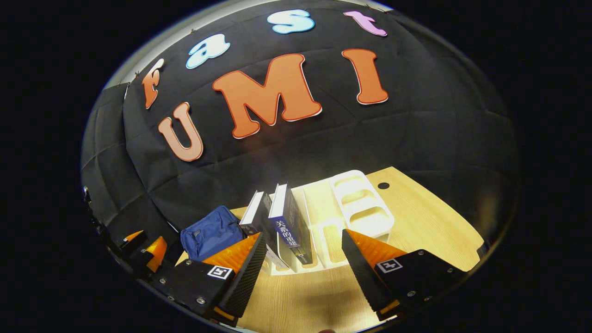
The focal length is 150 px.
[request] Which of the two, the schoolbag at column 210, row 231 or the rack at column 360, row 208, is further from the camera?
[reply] The schoolbag
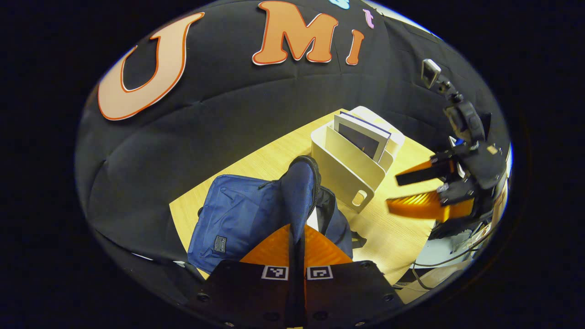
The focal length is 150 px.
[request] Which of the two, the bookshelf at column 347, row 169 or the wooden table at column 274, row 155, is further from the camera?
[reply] The wooden table
